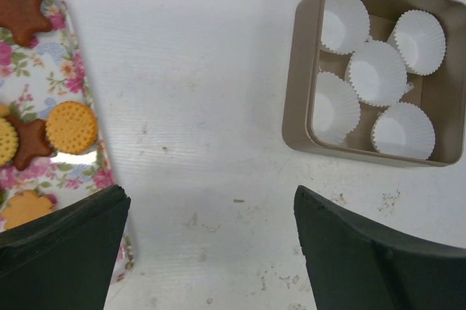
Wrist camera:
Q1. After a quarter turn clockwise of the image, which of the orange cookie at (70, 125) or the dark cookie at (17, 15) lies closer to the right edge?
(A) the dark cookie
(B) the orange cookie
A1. A

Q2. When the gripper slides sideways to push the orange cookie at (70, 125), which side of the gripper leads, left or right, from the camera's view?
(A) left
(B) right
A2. A

